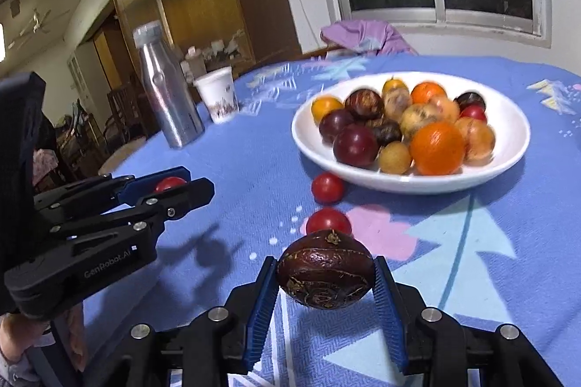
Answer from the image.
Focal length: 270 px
To reach the white plate at x=506, y=118 from the image centre, should the gripper move towards or away from the image's right edge?
Towards.
To grab the white plate at x=506, y=118, should the gripper move toward the left or right side of the image?
Right.
Suppose you stand behind the camera facing the same way. Which shoulder, left or right, is the purple garment at x=379, y=37 closer to?
Right.
Would the dark brown wrinkled fruit at x=325, y=271 have to shift left in the image to move horizontally toward the paper cup at x=215, y=87?
Yes.
If the purple garment at x=379, y=37 were slid sideways to the nearer side edge of the photo, which edge would it reach, left or right?
Right.
Turn the picture a quarter turn clockwise: would the dark brown wrinkled fruit at x=325, y=271 be above or below the paper cup at x=215, y=87?
Below.
